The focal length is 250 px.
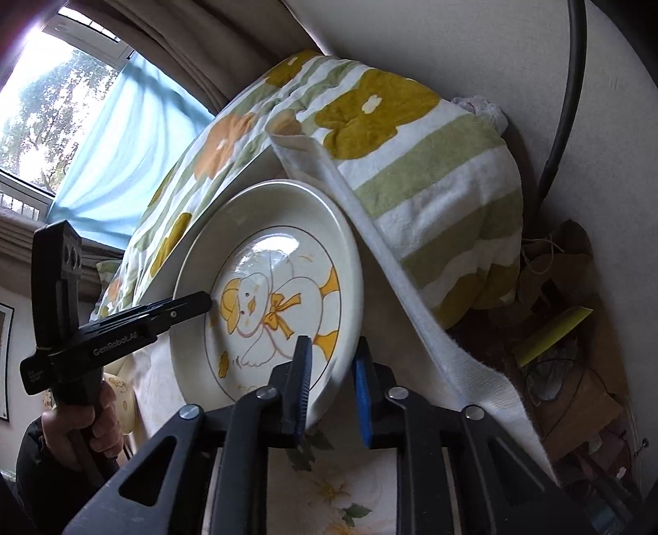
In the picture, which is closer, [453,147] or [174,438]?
[174,438]

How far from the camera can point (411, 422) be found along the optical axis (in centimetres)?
6.3

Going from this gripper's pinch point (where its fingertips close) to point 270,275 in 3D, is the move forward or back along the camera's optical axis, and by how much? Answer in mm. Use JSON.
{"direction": "forward", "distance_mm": 43}

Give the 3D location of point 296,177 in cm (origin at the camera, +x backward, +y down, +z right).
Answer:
(-14.8, -6.4, -2.1)

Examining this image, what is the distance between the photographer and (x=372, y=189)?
0.372m

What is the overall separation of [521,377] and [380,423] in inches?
31.28

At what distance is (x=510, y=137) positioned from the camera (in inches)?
15.49

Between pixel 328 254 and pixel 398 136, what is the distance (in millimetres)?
328

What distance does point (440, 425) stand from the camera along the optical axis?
66 mm

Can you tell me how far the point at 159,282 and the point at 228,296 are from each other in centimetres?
10.4

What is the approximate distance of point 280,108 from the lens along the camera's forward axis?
0.592 m

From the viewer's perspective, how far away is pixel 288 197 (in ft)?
0.523

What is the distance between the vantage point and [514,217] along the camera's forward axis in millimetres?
333

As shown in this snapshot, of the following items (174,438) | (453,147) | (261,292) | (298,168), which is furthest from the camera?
(453,147)

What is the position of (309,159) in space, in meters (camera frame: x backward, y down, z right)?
(-0.123, -0.064, -0.011)

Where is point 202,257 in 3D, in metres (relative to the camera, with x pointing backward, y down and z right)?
(-0.197, -0.020, -0.110)

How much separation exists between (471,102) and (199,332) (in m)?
0.635

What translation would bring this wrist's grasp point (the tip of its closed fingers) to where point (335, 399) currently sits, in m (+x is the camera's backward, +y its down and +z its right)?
(-0.001, 0.030, 0.002)

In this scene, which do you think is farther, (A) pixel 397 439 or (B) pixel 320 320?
(B) pixel 320 320

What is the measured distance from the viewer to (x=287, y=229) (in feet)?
0.563

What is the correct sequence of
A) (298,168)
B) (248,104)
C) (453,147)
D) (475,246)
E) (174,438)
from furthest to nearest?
(248,104) → (475,246) → (453,147) → (298,168) → (174,438)

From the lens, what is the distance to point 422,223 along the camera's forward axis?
336 mm

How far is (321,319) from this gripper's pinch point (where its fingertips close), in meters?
0.021

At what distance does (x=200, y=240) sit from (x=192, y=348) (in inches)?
3.58

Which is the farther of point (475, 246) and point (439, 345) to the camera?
point (475, 246)

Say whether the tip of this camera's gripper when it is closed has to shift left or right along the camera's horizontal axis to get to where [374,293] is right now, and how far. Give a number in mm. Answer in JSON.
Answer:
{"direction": "right", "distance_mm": 22}

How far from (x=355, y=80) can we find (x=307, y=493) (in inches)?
27.63
